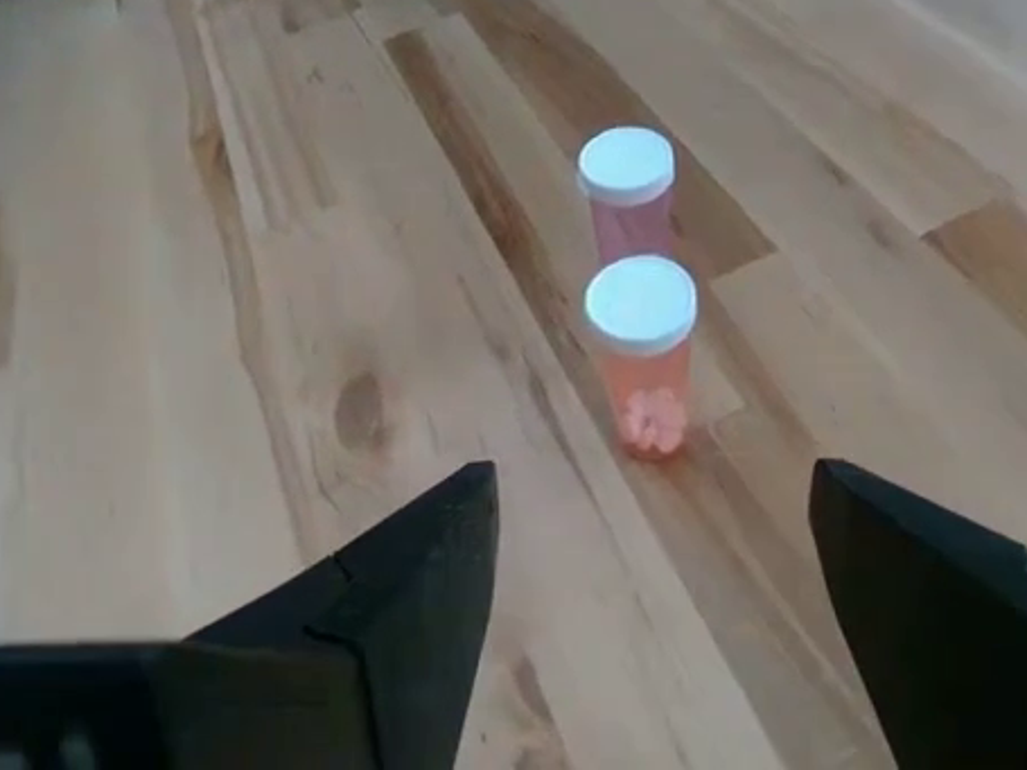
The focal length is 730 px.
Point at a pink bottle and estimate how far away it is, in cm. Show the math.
Pixel: (624, 161)
Edge pixels: (591, 199), (671, 188)
Apparent span = √((671 − 591)² + (199 − 188)²) = 81 px
True span ≈ 2.2 cm
Depth = focal length × true span ÷ apparent span = 730 × 2.2 ÷ 81 = 19.8 cm
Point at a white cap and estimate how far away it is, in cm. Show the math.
Pixel: (639, 303)
Edge pixels: (585, 305), (696, 305)
Apparent span = 696 − 585 = 111 px
True span ≈ 2.6 cm
Depth = focal length × true span ÷ apparent span = 730 × 2.6 ÷ 111 = 17.1 cm
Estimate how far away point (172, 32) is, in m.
0.41
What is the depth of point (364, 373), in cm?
25.0
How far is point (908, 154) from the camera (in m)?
0.28
